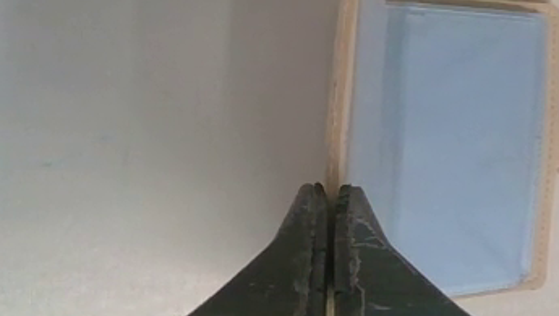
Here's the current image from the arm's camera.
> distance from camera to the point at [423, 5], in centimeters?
20.8 centimeters.
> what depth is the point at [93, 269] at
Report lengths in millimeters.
192 millimeters.
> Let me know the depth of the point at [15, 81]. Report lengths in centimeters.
17.7 centimeters.
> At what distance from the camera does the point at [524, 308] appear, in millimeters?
258 millimeters.
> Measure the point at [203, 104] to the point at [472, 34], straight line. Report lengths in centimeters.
8.7 centimeters.
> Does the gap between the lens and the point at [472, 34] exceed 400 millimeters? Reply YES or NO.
NO.
